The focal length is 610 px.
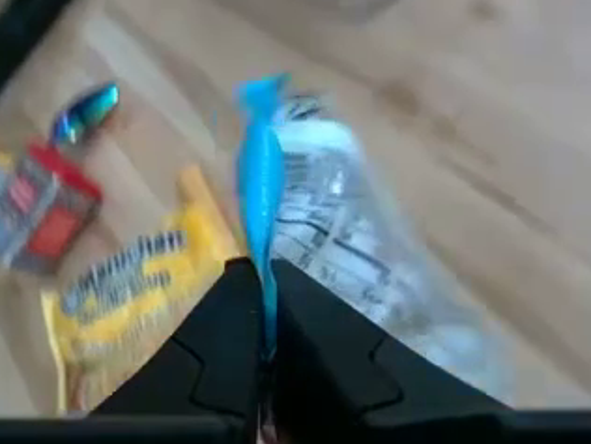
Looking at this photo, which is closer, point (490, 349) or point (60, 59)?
point (490, 349)

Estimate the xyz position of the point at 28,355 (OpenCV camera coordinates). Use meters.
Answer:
(-0.197, 0.099, 0.435)

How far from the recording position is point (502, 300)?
30.1cm

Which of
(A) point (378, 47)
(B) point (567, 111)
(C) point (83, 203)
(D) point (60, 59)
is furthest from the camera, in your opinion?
(D) point (60, 59)

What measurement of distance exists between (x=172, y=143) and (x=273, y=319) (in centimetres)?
36.3

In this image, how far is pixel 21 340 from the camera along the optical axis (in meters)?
0.444

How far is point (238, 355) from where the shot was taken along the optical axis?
0.073m

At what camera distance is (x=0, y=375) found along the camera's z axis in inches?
17.39

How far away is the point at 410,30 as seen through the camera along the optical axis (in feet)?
1.221

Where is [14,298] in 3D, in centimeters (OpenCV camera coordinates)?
(-22.4, 6.2, 46.4)

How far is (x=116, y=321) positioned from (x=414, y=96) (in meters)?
0.216

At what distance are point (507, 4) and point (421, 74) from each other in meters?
0.058

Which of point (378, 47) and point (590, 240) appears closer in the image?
point (590, 240)

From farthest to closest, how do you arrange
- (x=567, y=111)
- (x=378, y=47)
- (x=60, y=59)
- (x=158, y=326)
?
1. (x=60, y=59)
2. (x=378, y=47)
3. (x=158, y=326)
4. (x=567, y=111)

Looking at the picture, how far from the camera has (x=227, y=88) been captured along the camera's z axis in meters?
0.427

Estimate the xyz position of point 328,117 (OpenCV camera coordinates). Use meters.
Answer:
(0.019, -0.065, 0.378)

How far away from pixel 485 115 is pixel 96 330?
0.251m

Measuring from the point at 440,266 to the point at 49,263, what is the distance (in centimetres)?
28.3

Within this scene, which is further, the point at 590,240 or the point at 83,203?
the point at 83,203

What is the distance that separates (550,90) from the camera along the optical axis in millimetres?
322

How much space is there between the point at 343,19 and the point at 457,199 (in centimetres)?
14.9

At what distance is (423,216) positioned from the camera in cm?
33.1

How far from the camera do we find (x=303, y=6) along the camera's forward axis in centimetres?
41.8
